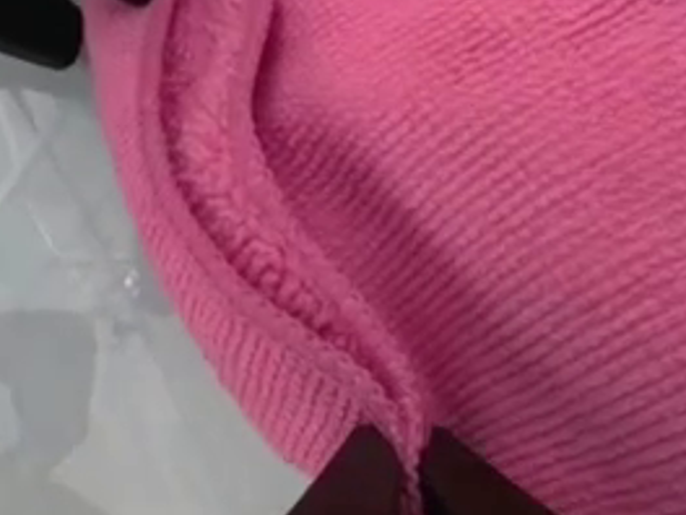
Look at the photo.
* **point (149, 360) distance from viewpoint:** 16 cm
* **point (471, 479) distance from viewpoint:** 9 cm
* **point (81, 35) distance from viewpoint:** 17 cm
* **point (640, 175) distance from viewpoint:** 10 cm
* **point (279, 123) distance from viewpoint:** 13 cm
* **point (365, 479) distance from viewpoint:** 9 cm
